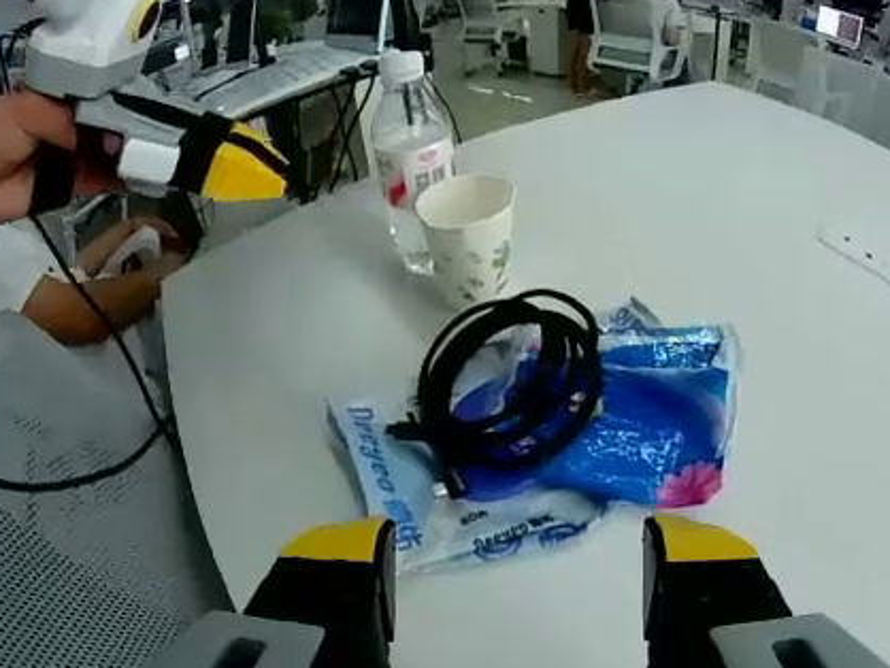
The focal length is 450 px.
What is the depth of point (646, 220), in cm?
41.8
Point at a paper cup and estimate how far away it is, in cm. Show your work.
Pixel: (478, 237)
Endpoints: (429, 250), (509, 228)
Apparent size = √((509 - 429)² + (250 - 228)²) = 83 px
True size ≈ 5.4 cm
Distance = focal length · true size / apparent size = 450 · 5.4 / 83 = 29.3 cm
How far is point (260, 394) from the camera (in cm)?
28.3
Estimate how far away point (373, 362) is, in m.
0.301
